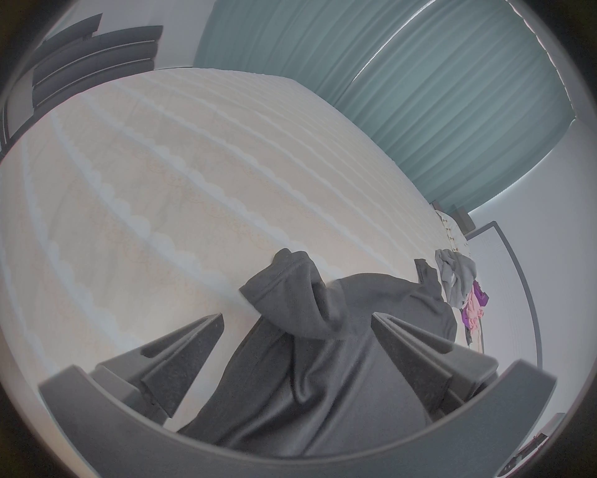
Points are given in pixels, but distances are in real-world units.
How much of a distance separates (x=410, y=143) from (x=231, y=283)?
166.2cm

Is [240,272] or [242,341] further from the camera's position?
[240,272]

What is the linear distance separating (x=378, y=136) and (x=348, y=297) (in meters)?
1.52

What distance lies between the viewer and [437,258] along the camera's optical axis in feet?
1.58

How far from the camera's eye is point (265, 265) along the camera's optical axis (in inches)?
6.11

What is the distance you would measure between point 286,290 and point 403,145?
1.62 m

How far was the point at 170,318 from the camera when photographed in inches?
3.66

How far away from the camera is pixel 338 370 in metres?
0.13

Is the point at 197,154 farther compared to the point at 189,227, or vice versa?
the point at 197,154

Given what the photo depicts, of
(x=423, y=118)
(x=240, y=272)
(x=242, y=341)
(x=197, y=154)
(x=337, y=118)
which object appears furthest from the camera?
(x=423, y=118)

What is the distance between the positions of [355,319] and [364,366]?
58 mm

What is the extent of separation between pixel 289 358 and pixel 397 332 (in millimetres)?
97

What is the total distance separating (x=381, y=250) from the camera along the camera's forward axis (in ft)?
0.93

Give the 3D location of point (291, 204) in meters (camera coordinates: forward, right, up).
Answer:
(0.213, -0.009, 0.046)

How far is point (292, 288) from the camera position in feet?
0.44

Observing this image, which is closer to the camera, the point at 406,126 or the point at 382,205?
the point at 382,205

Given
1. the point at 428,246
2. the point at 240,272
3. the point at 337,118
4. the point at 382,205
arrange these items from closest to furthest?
the point at 240,272, the point at 382,205, the point at 428,246, the point at 337,118

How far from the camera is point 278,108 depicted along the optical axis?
0.37 metres

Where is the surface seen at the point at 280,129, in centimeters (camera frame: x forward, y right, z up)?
(30.3, -3.7, 23.2)

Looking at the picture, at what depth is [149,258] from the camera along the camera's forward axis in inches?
4.02

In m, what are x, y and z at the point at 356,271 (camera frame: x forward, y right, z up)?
(0.218, 0.083, -0.046)

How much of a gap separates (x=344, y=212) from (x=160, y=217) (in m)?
0.26

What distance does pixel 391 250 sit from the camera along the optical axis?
0.30 meters
